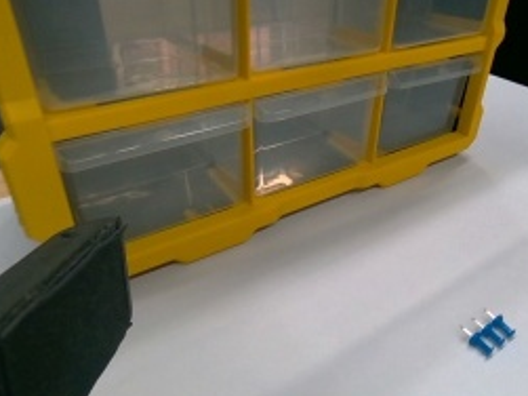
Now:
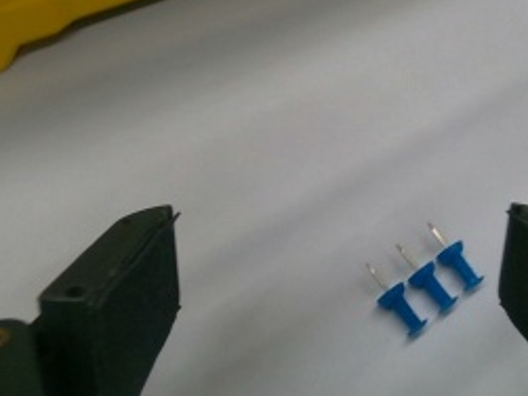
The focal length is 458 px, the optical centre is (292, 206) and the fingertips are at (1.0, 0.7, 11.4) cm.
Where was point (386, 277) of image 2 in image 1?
[470, 332]
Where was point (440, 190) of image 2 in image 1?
[486, 294]
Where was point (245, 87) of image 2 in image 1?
[372, 250]
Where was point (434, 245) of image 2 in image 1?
[488, 318]
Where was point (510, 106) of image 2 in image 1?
[511, 256]
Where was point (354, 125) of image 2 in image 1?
[434, 266]
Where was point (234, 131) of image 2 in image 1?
[374, 271]
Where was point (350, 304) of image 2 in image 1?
[454, 344]
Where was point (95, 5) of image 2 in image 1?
[291, 209]
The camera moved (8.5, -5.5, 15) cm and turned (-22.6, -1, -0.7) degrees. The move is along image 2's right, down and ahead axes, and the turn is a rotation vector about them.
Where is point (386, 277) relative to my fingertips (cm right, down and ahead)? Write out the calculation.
Match in image 1: (470, 332)
Lens distortion: small
Corrected for the turn = (470, 332) rotated by (22.6, 1, 0.7) degrees = (474, 150)
Shift in y = 150 - 277 = -127 px
Pixels from centre = 150 - 206 = -56 px
Depth = (focal length * move down - pixels from centre * move ahead) / shift = (458 * (-5.5) - (-56) * 15) / (-127) = (-2519 - (-840)) / (-127) = -1679 / (-127) = 13.2 cm
Right of the camera = (x - centre x) * depth / focal length = (386 - 292) * 13.2 / 458 = 2.7 cm
Down from the camera = (y - centre y) * depth / focal length = (277 - 206) * 13.2 / 458 = 2.0 cm
Offset = (right, down, depth) - fingertips = (2.7, 2.0, 13.2) - (1.0, 0.7, 11.4) = (1.7, 1.3, 1.8) cm
Is that point where the fingertips would close? maybe
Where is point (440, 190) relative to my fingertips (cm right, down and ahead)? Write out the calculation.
Match in image 1: (486, 294)
Lens distortion: small
Corrected for the turn = (486, 294) rotated by (22.6, 1, 0.7) degrees = (496, 113)
Shift in y = 113 - 190 = -77 px
Pixels from centre = 113 - 206 = -93 px
Depth = (focal length * move down - pixels from centre * move ahead) / shift = (458 * (-5.5) - (-93) * 15) / (-77) = (-2519 - (-1395)) / (-77) = -1124 / (-77) = 14.6 cm
Right of the camera = (x - centre x) * depth / focal length = (440 - 292) * 14.6 / 458 = 4.7 cm
Down from the camera = (y - centre y) * depth / focal length = (190 - 206) * 14.6 / 458 = -0.5 cm
Offset = (right, down, depth) - fingertips = (4.7, -0.5, 14.6) - (1.0, 0.7, 11.4) = (3.7, -1.2, 3.2) cm
Is that point where the fingertips would close? no
